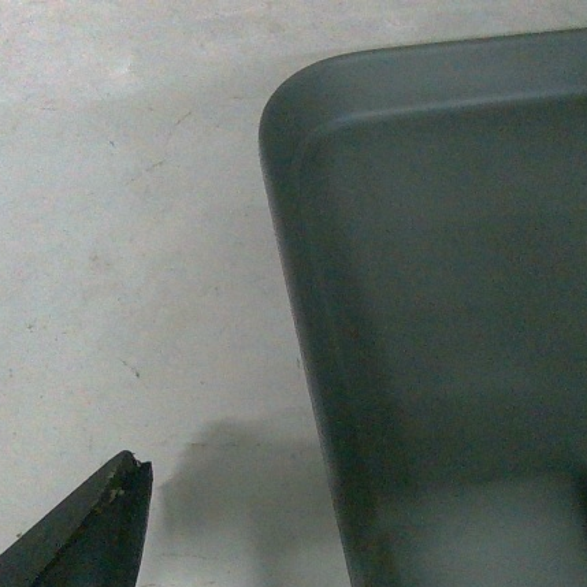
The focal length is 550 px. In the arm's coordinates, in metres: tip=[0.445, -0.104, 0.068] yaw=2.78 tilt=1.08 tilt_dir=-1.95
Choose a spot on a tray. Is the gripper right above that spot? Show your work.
Tray: at (526, 274)
Where the gripper would land: (359, 469)
Error right in the picture ≈ 0.042 m
Error up in the picture ≈ 0.047 m
Picture right, in the arm's axes = (cos(yaw), sin(yaw)) = (cos(2.78), sin(2.78)) = (-0.935, 0.354)
Picture up, in the arm's axes = (-sin(yaw), cos(yaw)) = (-0.354, -0.935)
Move = error right × picture right + error up × picture up = 0.042 × (-0.935, 0.354) + 0.047 × (-0.354, -0.935) = (-0.056, -0.029) m
Goal = tip + move = (0.445, -0.104) + (-0.056, -0.029) = (0.389, -0.133) m
Distance to move = √((-0.056)² + (-0.029)²) = 0.063 m
Lined up (within 0.02 m)? 0.063 ≥ 0.02, so no
